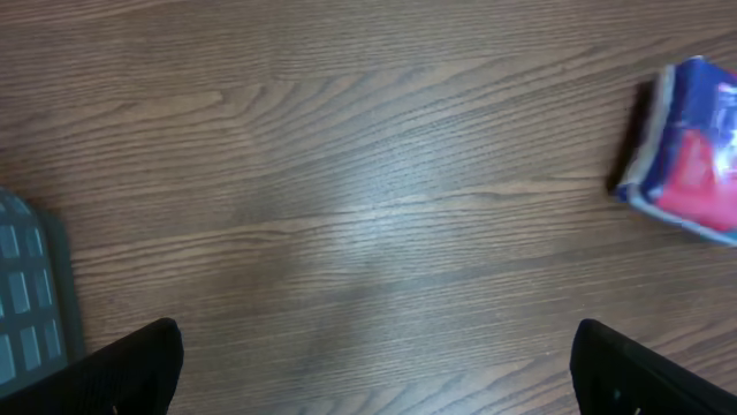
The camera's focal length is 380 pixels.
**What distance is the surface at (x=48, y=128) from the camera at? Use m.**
0.321m

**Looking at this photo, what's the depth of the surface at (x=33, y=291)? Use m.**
0.258m

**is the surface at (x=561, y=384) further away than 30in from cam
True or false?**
false

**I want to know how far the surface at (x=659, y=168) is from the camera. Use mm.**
314mm

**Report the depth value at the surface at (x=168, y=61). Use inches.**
13.1in

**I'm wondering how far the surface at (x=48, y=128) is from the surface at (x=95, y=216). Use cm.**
8.7cm

